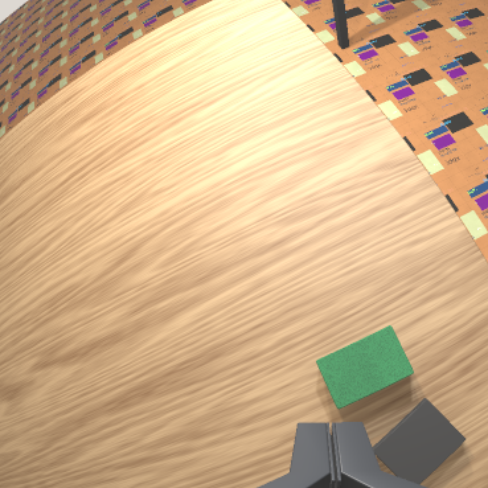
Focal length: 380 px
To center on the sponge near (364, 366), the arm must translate right.
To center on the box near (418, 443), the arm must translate right.
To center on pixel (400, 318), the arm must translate right.
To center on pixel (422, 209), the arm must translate right.
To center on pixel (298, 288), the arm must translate left.
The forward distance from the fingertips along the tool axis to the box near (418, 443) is 216 millimetres.
